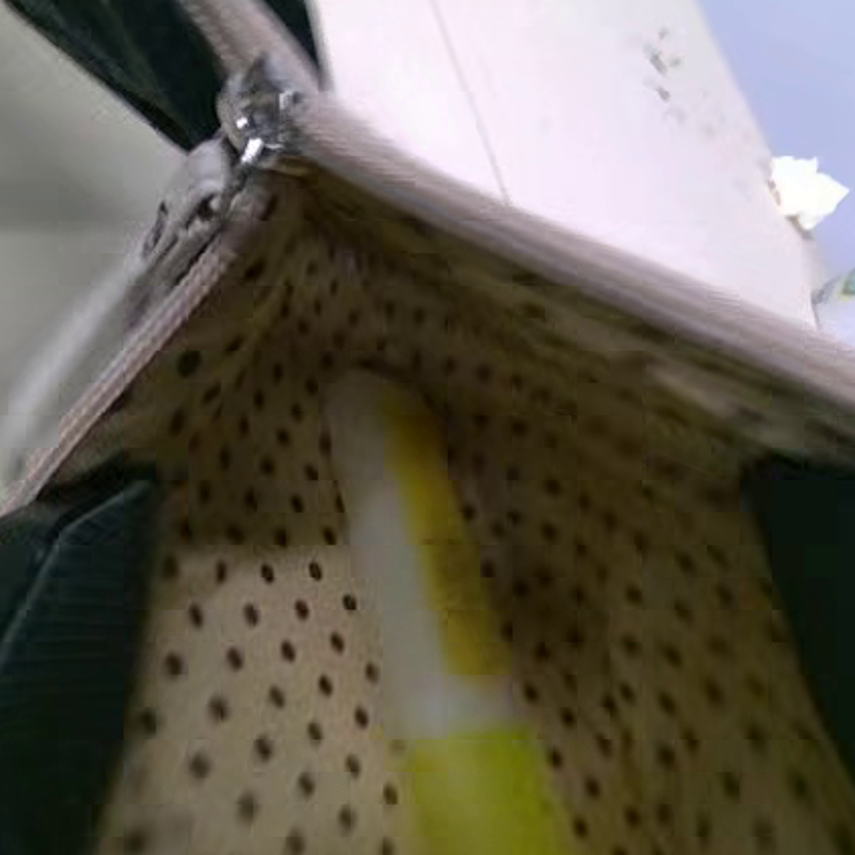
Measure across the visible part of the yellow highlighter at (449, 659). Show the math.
True span: about 2.0 cm
Endpoints: (383, 674), (502, 648)
Span in the image = sqrt((502 - 383)^2 + (674 - 648)^2) = 122 px
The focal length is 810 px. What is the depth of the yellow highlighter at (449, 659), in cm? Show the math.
Depth = focal length * true span / span in the image = 810 * 2.0 / 122 = 13.3 cm
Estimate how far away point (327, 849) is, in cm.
11.4
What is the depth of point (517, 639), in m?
0.134
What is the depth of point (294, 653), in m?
0.121
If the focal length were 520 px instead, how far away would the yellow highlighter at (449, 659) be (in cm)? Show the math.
Depth = focal length * true span / span in the image = 520 * 2.0 / 122 = 8.5 cm
